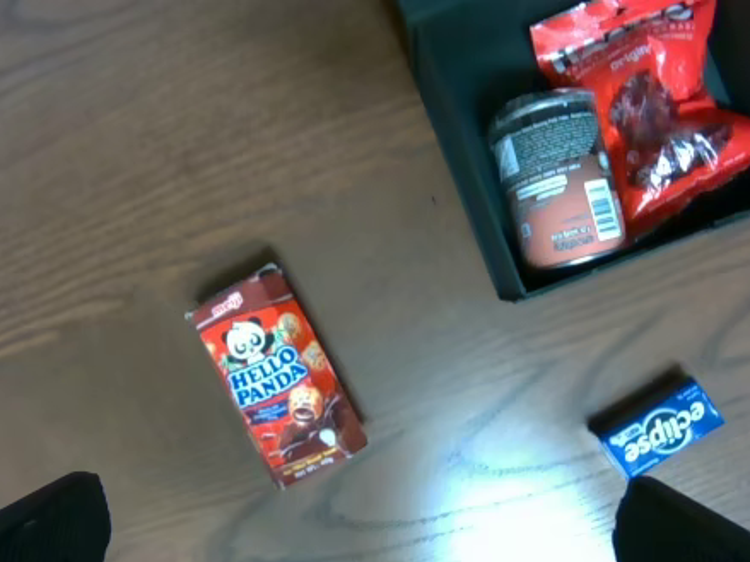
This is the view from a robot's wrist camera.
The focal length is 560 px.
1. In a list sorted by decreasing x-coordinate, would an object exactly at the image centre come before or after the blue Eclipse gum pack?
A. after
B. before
A
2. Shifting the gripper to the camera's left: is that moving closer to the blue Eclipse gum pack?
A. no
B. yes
A
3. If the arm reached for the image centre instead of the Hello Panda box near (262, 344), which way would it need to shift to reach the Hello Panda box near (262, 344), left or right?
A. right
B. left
B
